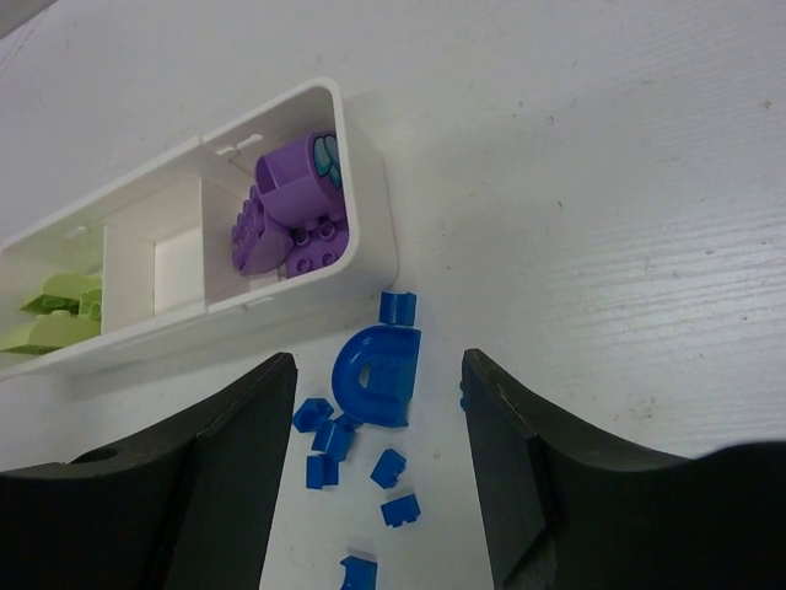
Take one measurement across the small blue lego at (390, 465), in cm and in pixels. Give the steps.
Real size: about 1.8 cm
Edge pixels: (379, 486), (397, 454)
Size in the image = sqrt((397 - 379)^2 + (486 - 454)^2) = 37 px
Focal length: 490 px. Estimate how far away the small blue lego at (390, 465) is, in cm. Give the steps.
Depth = focal length * real size / size in the image = 490 * 1.8 / 37 = 23.8 cm
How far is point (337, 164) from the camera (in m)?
0.244
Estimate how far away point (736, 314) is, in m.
0.187
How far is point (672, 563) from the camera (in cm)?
4.3
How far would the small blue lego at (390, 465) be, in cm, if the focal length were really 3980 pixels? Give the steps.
Depth = focal length * real size / size in the image = 3980 * 1.8 / 37 = 193.6 cm
